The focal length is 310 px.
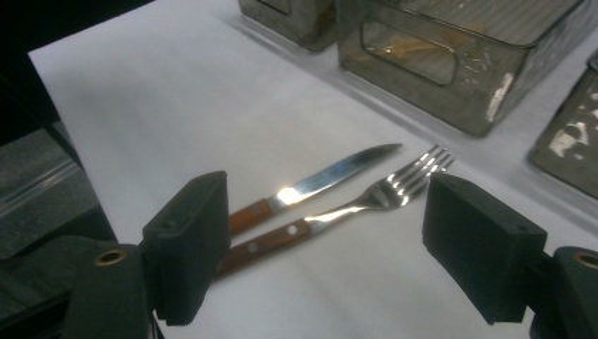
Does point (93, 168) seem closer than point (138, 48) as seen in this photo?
Yes

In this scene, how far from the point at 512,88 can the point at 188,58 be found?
314 millimetres

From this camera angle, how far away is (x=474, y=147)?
0.224m

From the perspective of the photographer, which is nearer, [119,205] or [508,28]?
[119,205]

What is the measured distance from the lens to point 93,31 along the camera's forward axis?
42.0 cm

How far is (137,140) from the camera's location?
0.913ft

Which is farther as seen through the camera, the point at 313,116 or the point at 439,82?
the point at 313,116

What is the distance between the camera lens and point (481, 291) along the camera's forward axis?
3.01 inches

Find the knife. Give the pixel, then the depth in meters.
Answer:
(318, 185), 0.219 meters

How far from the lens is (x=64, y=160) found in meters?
1.207

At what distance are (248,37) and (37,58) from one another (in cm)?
28.2

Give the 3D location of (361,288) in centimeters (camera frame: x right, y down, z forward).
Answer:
(3.6, 6.9, 17.7)

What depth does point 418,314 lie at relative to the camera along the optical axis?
6.50 inches

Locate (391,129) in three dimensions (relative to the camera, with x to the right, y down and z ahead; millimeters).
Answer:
(74, -32, 246)

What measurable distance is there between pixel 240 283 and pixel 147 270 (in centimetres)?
13.2

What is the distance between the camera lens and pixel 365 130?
249mm

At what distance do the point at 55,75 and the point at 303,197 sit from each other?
0.357m

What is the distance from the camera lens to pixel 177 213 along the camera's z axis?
0.073 meters
